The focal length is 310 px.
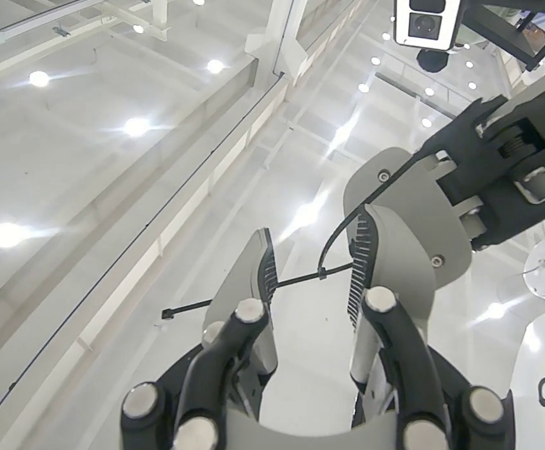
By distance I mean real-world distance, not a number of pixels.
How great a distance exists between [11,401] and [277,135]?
4951mm

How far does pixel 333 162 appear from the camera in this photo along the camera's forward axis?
16.497 feet

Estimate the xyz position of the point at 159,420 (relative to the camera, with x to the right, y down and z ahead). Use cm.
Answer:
(-2.6, 4.5, 7.1)

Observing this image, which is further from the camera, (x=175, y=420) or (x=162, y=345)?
(x=162, y=345)

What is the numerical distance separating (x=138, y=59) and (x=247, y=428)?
5506 mm

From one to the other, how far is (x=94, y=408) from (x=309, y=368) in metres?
2.861

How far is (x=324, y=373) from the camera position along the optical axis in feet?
12.930

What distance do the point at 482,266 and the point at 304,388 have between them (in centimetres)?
307.0

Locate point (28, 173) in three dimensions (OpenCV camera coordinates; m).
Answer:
(-2.892, -0.614, 3.861)

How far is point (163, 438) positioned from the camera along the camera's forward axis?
0.070m

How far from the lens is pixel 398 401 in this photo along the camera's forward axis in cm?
6.2

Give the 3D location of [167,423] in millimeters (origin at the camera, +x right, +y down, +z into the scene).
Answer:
(-24, 47, 73)

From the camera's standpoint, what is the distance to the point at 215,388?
7.1cm

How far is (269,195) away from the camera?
482.2cm

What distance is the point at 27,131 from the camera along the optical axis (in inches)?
156.18

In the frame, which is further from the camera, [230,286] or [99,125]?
[99,125]

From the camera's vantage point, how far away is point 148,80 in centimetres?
453.9

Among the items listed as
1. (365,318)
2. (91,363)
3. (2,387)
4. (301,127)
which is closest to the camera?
(365,318)

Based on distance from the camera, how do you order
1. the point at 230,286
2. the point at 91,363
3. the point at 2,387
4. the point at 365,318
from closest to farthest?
the point at 365,318
the point at 230,286
the point at 2,387
the point at 91,363

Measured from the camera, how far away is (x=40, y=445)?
3.824 meters

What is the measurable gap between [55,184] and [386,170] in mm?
4652

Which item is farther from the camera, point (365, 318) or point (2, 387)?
point (2, 387)

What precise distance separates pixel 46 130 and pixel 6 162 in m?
0.597
